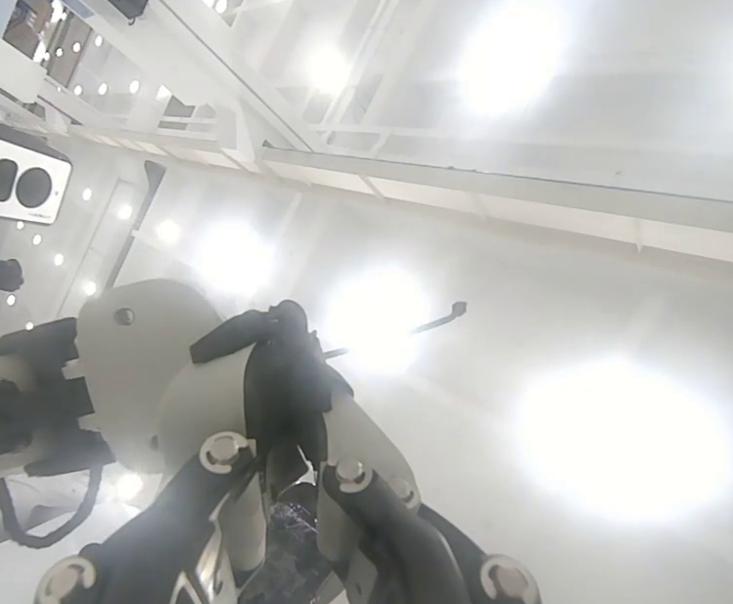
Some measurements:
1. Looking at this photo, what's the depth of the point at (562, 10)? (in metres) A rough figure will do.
approximately 3.38 metres
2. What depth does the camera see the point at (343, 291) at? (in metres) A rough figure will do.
approximately 3.33 metres
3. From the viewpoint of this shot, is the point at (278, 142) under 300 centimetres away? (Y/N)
N
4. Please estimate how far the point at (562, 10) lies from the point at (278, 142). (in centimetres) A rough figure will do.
approximately 207 centimetres
